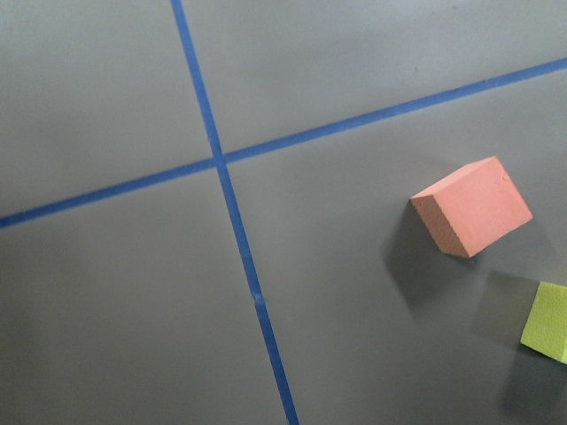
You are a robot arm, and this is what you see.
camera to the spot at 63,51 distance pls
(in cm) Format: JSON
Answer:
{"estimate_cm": 39.4}
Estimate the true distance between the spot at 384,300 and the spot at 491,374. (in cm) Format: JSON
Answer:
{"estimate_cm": 12.1}
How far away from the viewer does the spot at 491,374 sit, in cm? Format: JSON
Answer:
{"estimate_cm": 38.4}
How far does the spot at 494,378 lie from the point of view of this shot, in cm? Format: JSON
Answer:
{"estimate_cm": 38.4}
